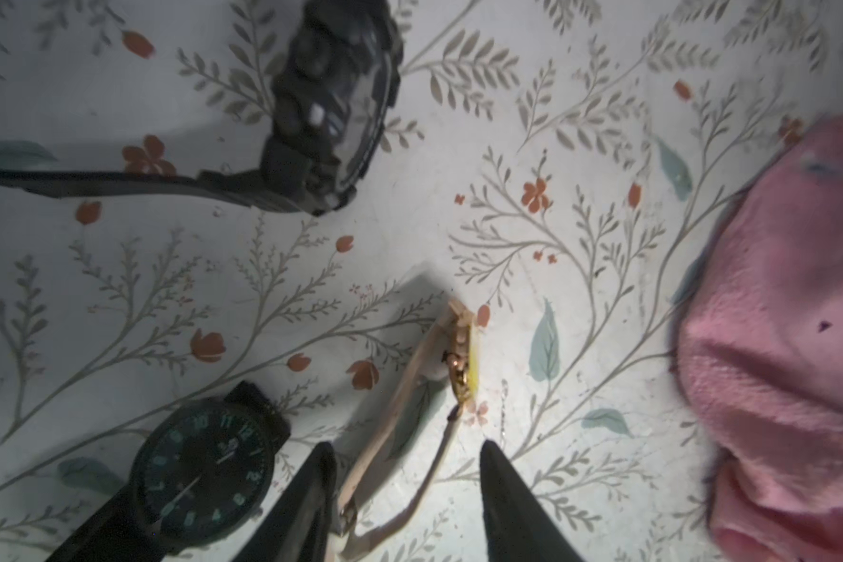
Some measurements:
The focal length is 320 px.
- Which half of the photo should I crop off to remove the black watch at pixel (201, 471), left or right?
[1] left
[2] right
- 1
- Suppose a hand presses on the camera-view left side of the black watch and shoves it sideways; will the black watch go away from the gripper or toward the gripper?
[1] away from the gripper
[2] toward the gripper
- 2
